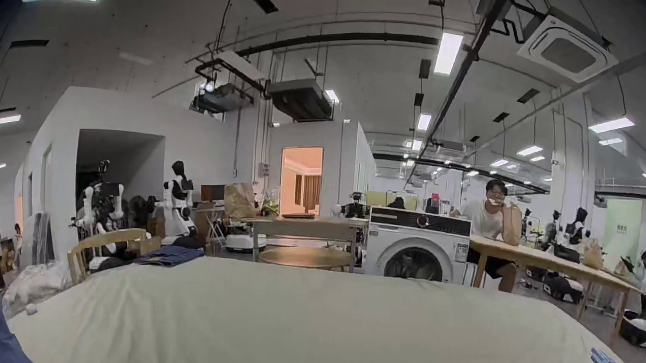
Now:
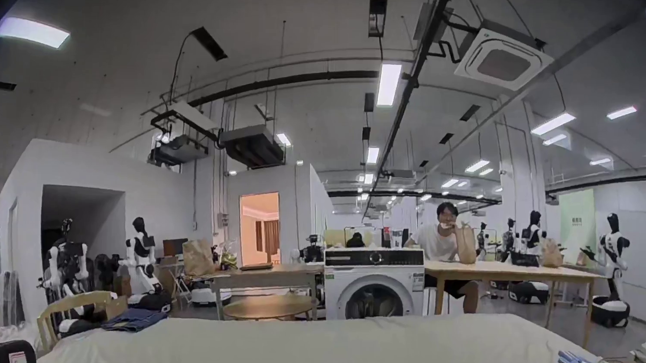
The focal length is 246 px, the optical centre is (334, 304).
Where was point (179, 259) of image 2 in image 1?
[216, 204]
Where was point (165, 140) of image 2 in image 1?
[209, 89]
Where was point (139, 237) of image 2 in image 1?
[177, 180]
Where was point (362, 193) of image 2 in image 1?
[408, 159]
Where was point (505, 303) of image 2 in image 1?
[538, 294]
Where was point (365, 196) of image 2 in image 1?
[411, 163]
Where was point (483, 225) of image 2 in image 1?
[528, 212]
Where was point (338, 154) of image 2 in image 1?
[387, 117]
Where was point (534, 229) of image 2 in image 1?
[578, 226]
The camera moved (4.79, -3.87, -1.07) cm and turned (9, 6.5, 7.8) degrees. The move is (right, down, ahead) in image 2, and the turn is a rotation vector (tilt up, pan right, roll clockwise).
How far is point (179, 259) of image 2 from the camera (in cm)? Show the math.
In image 1: (216, 204)
Lens distortion: too large to triangulate
Estimated depth ~ 463.0 cm
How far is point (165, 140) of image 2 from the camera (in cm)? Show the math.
In image 1: (209, 89)
Lens distortion: too large to triangulate
Estimated depth ~ 381.5 cm
